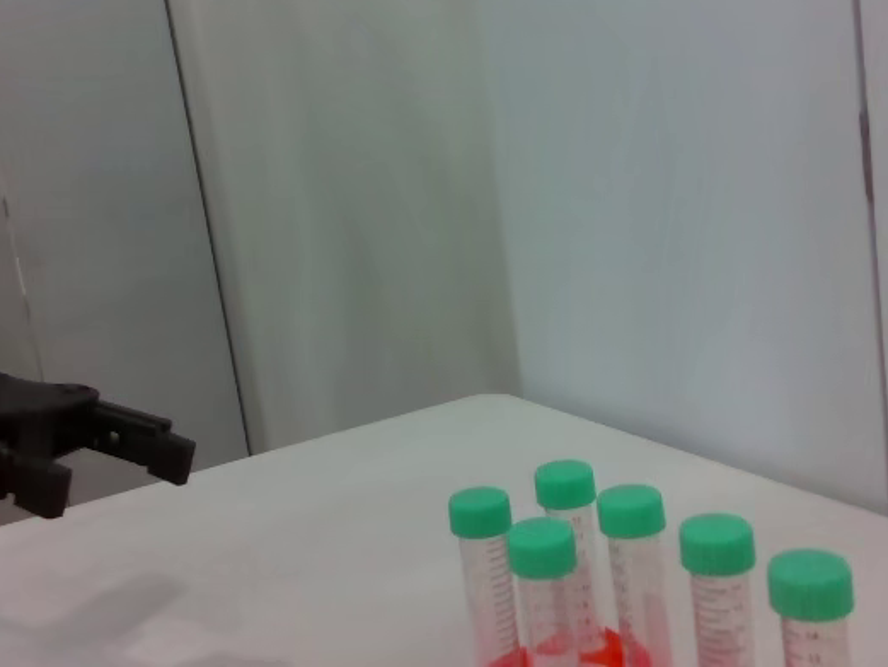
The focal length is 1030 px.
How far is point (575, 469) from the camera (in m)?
0.367
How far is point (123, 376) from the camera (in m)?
2.035
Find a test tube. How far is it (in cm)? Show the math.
Position in the image: (718, 539)
Endpoints: (691, 590), (749, 590)
Apparent size = 749 - 691 = 58 px
True size ~ 1.6 cm
Distance from the camera = focal length * true size / apparent size = 1030 * 1.6 / 58 = 28.4 cm
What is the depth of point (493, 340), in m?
1.111
